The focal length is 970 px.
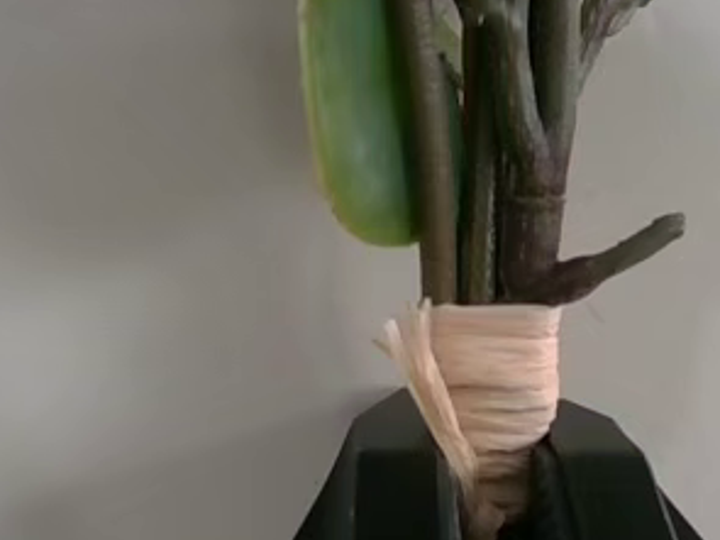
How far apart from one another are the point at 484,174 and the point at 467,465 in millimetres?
24

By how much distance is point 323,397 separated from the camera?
0.103 m

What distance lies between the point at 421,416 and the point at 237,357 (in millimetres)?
29

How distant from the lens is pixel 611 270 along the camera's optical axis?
8.6 cm

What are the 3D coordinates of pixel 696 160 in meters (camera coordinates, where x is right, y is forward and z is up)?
(0.037, 0.104, 0.012)

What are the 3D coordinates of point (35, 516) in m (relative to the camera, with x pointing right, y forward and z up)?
(-0.036, 0.106, -0.027)

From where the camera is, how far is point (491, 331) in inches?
3.11

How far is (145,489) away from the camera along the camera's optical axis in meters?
0.104

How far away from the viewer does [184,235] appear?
0.104m

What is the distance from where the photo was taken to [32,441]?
0.347 ft

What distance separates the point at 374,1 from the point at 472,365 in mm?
30

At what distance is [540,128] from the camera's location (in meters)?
0.080

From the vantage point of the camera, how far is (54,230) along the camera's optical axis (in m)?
0.105

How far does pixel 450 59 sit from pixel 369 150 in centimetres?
1.1

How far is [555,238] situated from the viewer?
0.270 ft

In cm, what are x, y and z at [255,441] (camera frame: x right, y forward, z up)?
(-1.1, 10.3, -1.9)
